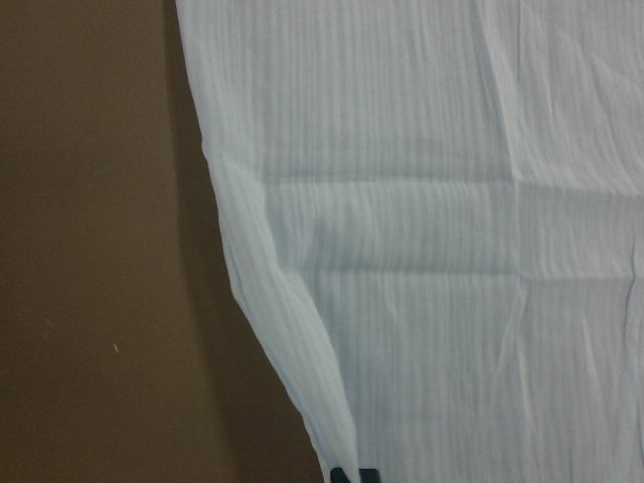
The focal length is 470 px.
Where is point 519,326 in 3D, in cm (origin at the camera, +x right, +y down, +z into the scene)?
(8.6, 3.6, 20.3)

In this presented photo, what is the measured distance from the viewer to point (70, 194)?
0.589ft

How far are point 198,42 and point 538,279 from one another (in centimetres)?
18.1

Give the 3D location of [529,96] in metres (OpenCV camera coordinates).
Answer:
(0.100, -0.072, 0.227)

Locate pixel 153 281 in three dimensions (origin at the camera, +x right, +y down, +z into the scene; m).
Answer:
(-0.065, 0.014, 0.179)

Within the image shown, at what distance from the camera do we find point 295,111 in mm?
203

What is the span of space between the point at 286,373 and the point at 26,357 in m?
0.093

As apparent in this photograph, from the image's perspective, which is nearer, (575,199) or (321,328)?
(321,328)

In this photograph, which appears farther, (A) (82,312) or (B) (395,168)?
(B) (395,168)

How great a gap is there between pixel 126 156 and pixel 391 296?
121 mm

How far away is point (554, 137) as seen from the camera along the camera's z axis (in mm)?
225

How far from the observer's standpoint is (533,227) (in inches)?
8.40

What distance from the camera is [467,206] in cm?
20.9

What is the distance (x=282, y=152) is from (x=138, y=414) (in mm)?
116

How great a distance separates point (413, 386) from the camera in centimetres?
18.9

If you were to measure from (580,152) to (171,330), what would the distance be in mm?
203

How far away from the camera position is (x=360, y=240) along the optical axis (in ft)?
0.645

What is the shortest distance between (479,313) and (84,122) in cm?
18.0

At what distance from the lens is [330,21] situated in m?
0.214

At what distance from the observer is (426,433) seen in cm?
18.7
